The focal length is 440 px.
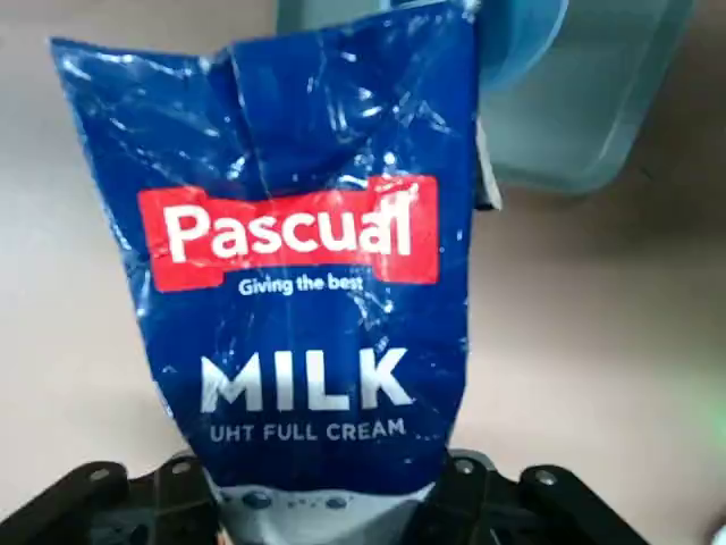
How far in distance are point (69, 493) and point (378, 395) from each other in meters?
0.072

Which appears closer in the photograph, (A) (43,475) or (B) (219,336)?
(B) (219,336)

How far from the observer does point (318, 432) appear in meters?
0.082

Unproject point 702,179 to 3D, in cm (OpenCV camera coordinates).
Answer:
(25.7, -7.5, 33.2)

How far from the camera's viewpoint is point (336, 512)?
87 millimetres

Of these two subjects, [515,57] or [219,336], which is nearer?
[219,336]

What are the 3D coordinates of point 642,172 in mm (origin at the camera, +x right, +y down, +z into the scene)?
(209, -80, 329)

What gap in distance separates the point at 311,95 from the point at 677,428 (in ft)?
1.730

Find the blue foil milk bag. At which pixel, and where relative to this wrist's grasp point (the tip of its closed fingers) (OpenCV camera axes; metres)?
(307,251), offset (-0.002, -0.055, -0.079)

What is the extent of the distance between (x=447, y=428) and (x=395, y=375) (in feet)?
0.051

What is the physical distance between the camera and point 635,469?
467mm

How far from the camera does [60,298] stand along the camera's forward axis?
1.207 feet

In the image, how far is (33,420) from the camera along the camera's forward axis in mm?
426

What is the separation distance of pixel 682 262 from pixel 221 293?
404 millimetres

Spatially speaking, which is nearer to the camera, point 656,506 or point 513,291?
point 513,291

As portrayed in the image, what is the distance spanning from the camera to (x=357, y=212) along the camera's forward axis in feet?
0.244

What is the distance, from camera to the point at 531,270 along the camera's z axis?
363 mm

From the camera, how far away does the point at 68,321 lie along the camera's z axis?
1.242 feet
